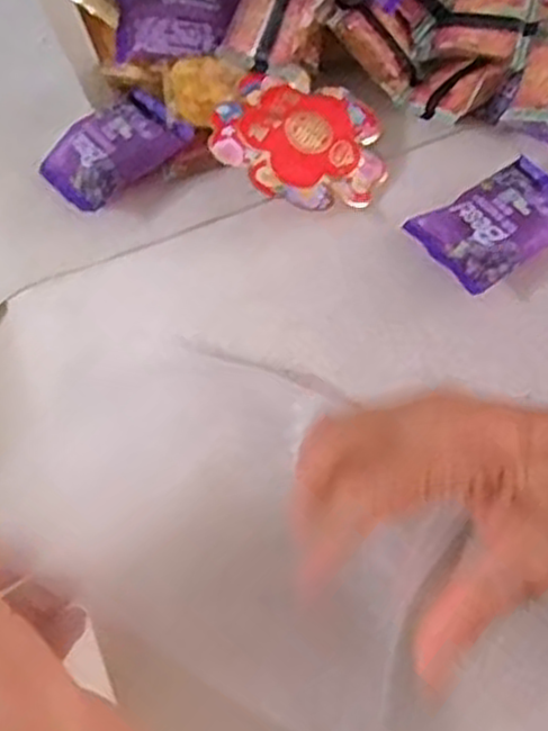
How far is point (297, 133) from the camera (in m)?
0.470
